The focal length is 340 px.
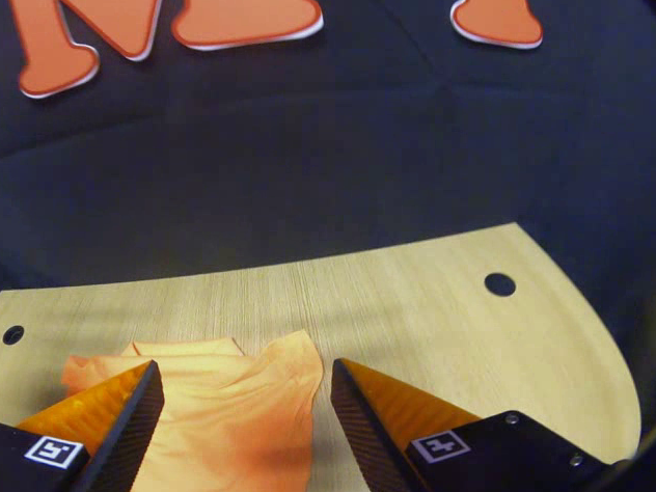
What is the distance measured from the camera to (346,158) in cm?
41.6

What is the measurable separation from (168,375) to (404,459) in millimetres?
371

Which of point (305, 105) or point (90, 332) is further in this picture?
point (90, 332)

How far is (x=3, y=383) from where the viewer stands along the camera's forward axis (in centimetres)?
29.1

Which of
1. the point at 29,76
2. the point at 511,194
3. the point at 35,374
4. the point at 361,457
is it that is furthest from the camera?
the point at 511,194

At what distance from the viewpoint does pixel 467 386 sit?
340 millimetres

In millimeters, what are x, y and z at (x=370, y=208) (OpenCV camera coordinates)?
(65, -63, 497)

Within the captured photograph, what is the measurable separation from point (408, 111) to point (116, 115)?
1.158ft

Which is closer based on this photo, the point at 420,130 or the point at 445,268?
the point at 420,130

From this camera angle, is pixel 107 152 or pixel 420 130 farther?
pixel 420 130

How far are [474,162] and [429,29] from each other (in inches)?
9.13

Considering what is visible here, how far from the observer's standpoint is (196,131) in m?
0.343

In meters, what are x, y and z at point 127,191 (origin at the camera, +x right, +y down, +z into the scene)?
(-0.267, -0.084, 0.384)

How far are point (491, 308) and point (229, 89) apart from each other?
0.468m

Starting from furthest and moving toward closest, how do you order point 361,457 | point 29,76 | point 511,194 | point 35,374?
1. point 511,194
2. point 35,374
3. point 29,76
4. point 361,457

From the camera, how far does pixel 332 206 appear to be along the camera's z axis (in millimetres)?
479

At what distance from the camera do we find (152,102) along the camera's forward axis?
0.300 m

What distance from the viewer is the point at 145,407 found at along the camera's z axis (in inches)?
4.10

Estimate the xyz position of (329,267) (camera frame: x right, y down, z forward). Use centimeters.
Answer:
(0.3, 3.9, 54.2)

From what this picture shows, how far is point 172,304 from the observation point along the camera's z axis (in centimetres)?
47.2

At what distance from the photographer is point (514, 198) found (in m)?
0.543

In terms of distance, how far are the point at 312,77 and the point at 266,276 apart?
13.60 inches

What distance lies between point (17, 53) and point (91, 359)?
0.483 metres
